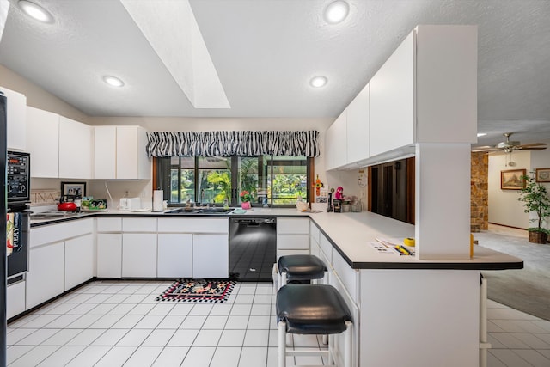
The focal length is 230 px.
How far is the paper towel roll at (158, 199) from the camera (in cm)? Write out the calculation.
Opposite edges: (158, 189), (158, 211)
Real size ~ 32.6 cm
Size in pixels = 211 - 189 = 22 px
Distance from the camera = focal length * real size / size in pixels = 230 * 32.6 / 22 = 340.8 cm
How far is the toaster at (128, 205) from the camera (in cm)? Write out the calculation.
Opposite edges: (119, 204), (140, 204)
Real size ~ 30.5 cm
Size in pixels = 140 - 119 = 21 px
Distance from the camera = focal length * real size / size in pixels = 230 * 30.5 / 21 = 334.0 cm
